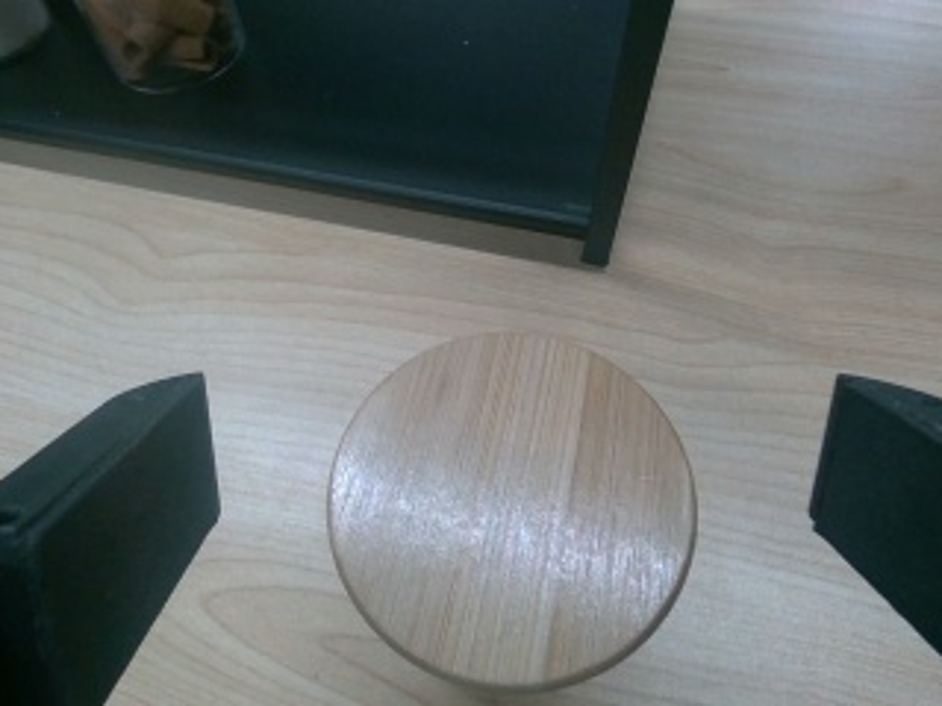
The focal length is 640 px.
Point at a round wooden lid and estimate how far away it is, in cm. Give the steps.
Location: (510, 519)
Opposite edges: (331, 511), (693, 511)
Size in the image = 693 − 331 = 362 px
Physical size ≈ 6.5 cm
Depth = focal length × physical size / size in the image = 640 × 6.5 / 362 = 11.5 cm
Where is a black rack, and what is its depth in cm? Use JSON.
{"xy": [457, 110], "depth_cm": 27.7}
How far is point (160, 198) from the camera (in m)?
0.28
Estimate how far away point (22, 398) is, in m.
0.23
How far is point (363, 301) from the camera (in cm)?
24.5
